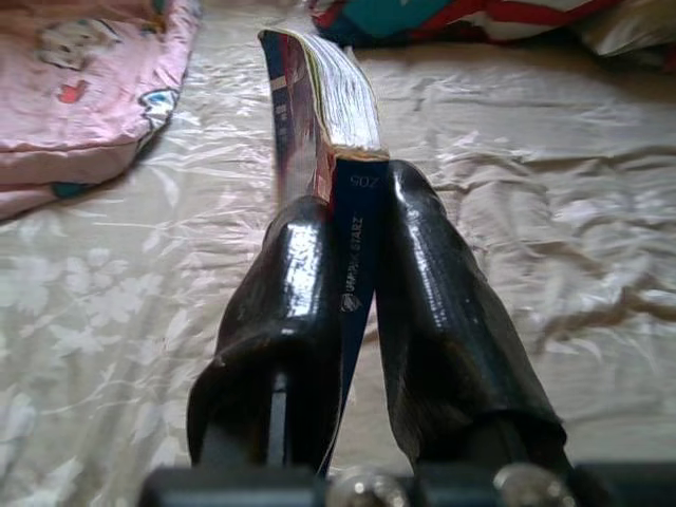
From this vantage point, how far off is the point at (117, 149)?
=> 24.7 inches
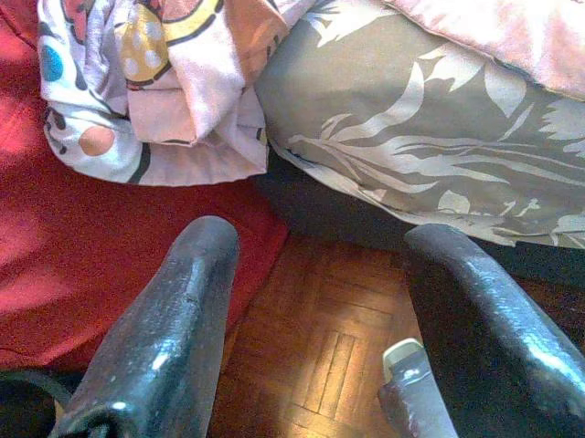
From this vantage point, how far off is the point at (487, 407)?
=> 2.5 inches
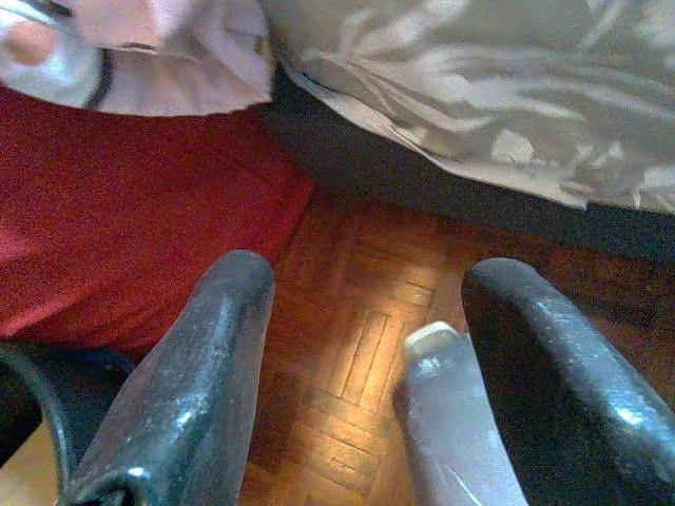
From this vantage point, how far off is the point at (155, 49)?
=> 10.2 inches
